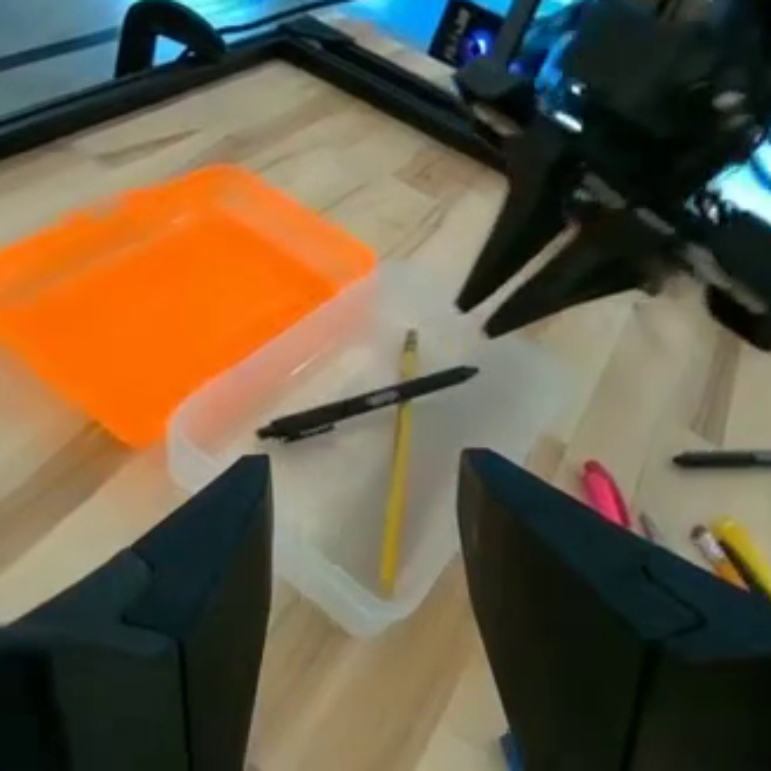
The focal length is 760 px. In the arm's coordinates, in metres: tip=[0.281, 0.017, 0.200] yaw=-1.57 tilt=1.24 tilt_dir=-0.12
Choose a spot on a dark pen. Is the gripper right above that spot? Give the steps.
Dark pen: at (371, 404)
Spot straight below the gripper: below the image
Gap right in the image ≈ 0.087 m
Gap up in the image ≈ 0.230 m
Image right, in the arm's axes = (cos(yaw), sin(yaw)) = (cos(-1.57), sin(-1.57)) = (0.001, -1.000)
Image up, in the arm's axes = (-sin(yaw), cos(yaw)) = (1.000, 0.001)
Move = gap right * image right + gap up * image up = 0.087 * (0.001, -1.000) + 0.230 * (1.000, 0.001) = (0.230, -0.087) m
Goal = tip + move = (0.281, 0.017) + (0.230, -0.087) = (0.511, -0.070) m
Distance to move = sqrt(0.230^2 + (-0.087)^2) = 0.246 m
Lined up (within 0.02 m)? 0.246 >= 0.02, so no
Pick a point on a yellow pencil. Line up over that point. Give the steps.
Yellow pencil: at (399, 455)
Spot straight below the gripper: below the image
Gap right in the image ≈ 0.103 m
Gap up in the image ≈ 0.200 m
Image right, in the arm's axes = (cos(yaw), sin(yaw)) = (cos(-1.57), sin(-1.57)) = (0.001, -1.000)
Image up, in the arm's axes = (-sin(yaw), cos(yaw)) = (1.000, 0.001)
Move = gap right * image right + gap up * image up = 0.103 * (0.001, -1.000) + 0.200 * (1.000, 0.001) = (0.200, -0.103) m
Goal = tip + move = (0.281, 0.017) + (0.200, -0.103) = (0.481, -0.086) m
Distance to move = sqrt(0.200^2 + (-0.103)^2) = 0.225 m
Lined up before the move (within 0.02 m)? 0.225 >= 0.02, so no
